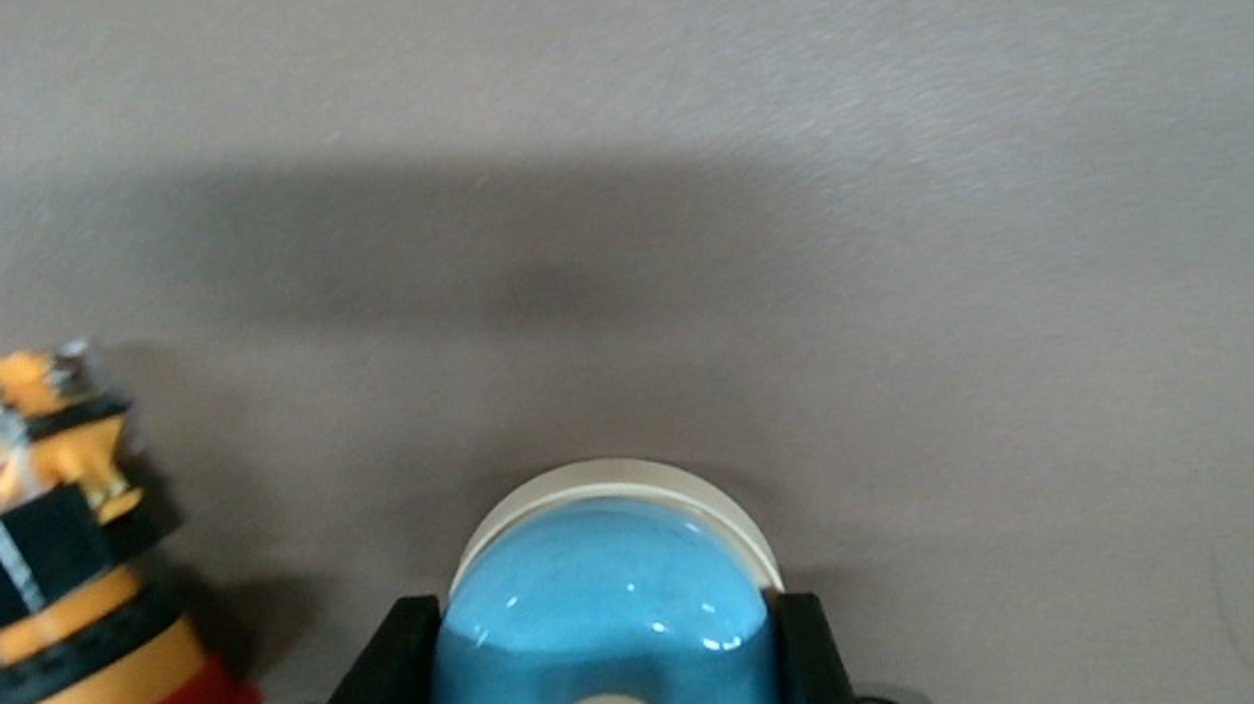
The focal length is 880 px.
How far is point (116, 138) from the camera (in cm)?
15.0
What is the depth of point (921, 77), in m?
0.15
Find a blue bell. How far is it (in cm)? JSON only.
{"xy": [605, 650], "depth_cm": 12.8}
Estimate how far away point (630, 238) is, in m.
0.15
